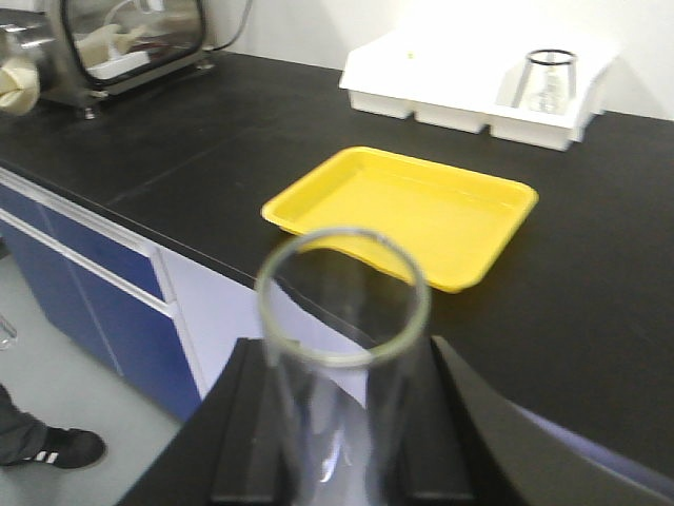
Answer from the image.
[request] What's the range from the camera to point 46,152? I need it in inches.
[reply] Its depth is about 42.6 inches.
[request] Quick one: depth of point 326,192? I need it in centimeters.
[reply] Estimated at 85.5 centimeters.
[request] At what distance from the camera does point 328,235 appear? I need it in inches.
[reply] Roughly 4.4 inches from the viewpoint.
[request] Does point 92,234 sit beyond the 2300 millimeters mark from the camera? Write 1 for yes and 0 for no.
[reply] 0
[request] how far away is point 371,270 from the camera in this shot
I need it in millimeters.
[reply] 114 millimeters or so.
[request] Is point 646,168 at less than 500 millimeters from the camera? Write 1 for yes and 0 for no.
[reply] 0
